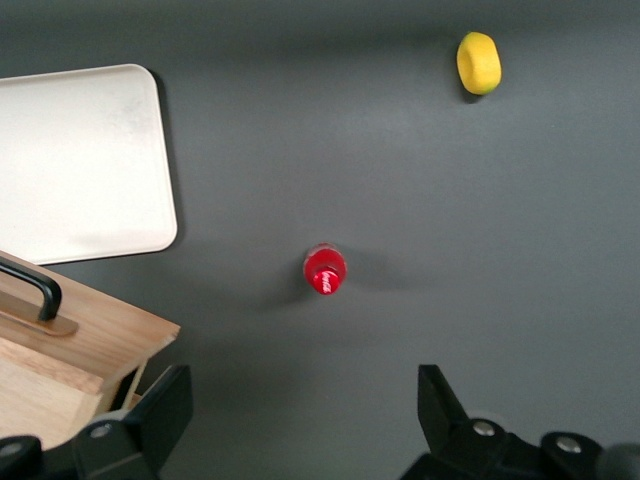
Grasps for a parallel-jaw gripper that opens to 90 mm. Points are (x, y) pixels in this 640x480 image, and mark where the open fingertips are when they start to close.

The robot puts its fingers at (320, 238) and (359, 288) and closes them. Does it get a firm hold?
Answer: No

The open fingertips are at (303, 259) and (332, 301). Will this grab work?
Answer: Yes

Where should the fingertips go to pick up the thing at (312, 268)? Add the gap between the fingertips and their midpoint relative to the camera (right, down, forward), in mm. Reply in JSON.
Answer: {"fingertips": [[298, 269], [352, 270]], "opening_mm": 59, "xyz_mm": [1, 32, 423]}

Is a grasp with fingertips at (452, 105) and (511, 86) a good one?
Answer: No

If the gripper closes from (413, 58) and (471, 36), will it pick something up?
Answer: No

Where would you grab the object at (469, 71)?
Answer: [[445, 74], [506, 58]]

